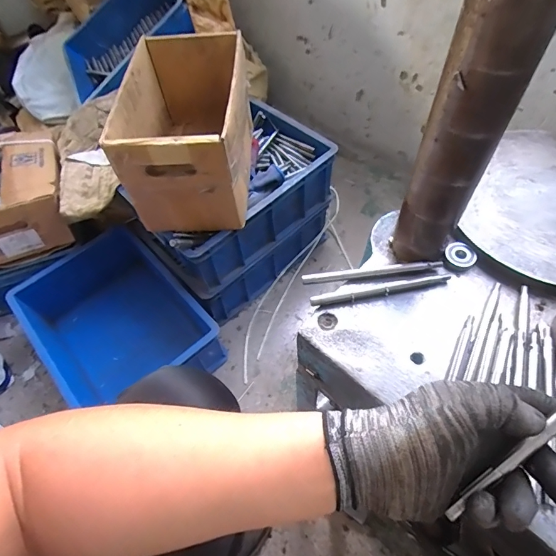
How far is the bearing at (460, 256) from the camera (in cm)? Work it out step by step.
Edge pixels: (443, 256), (477, 256)
True span ≈ 4.0 cm
Span in the image = 477 - 443 = 34 px
Focal length ≈ 390 px
Depth = focal length * true span / span in the image = 390 * 4.0 / 34 = 45.9 cm
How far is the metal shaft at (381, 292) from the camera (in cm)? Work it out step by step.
Edge pixels: (310, 302), (452, 277)
True span ≈ 16.7 cm
Span in the image = sqrt((452 - 310)^2 + (302 - 277)^2) = 144 px
Depth = focal length * true span / span in the image = 390 * 16.7 / 144 = 45.2 cm
